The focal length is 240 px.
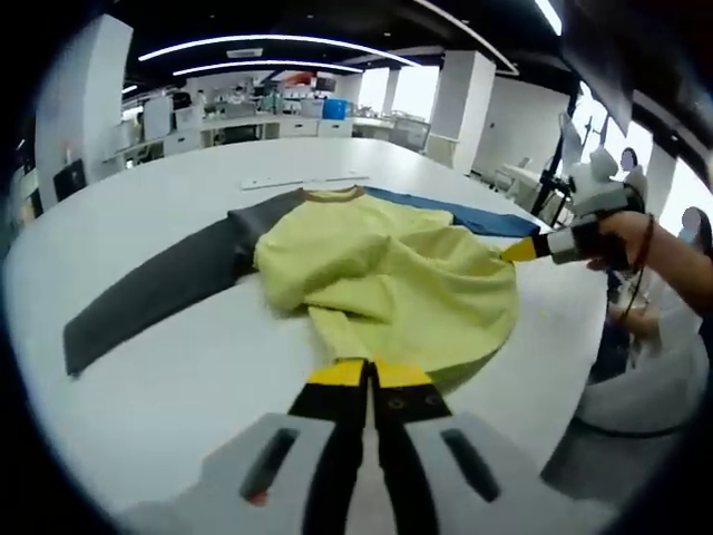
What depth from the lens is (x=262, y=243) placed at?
0.24 m

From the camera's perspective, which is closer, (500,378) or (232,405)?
(232,405)

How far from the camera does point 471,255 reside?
0.25 meters

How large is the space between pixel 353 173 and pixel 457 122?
4138 mm

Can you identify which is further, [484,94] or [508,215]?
[484,94]

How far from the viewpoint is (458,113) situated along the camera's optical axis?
3412 mm

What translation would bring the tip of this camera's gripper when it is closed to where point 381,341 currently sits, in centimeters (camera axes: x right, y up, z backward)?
(1.5, -1.0, -5.1)

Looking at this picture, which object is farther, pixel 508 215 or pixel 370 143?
pixel 370 143

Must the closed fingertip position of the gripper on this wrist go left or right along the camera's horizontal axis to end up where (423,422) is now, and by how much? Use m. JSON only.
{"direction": "right", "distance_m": 0.022}

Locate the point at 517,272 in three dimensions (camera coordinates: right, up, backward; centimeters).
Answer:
(23.8, -1.4, -31.3)

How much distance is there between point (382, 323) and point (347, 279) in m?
0.06

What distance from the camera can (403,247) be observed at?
24.0cm

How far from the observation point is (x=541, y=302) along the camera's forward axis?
262 millimetres

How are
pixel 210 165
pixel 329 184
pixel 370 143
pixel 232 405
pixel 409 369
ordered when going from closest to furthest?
pixel 409 369
pixel 232 405
pixel 329 184
pixel 210 165
pixel 370 143

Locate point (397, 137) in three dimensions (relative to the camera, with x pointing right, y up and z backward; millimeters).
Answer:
(384, 1537, -2568)

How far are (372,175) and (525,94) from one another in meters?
5.31

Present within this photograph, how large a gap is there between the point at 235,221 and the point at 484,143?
5537 millimetres

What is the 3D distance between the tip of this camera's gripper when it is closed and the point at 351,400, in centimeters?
4.5

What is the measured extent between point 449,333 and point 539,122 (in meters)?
5.33

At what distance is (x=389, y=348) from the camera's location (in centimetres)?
17.1

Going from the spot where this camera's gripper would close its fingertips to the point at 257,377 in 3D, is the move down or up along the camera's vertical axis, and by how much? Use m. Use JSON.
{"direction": "down", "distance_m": 0.034}

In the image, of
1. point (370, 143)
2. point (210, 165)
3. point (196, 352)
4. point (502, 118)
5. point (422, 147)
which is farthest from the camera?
point (502, 118)

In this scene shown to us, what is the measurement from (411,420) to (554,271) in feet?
1.44

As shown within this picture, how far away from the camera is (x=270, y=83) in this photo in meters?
4.18

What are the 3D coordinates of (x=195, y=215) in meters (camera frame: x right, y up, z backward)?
(-0.282, 0.079, -0.309)

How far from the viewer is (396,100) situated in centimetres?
520.1

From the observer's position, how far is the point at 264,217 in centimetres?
31.9
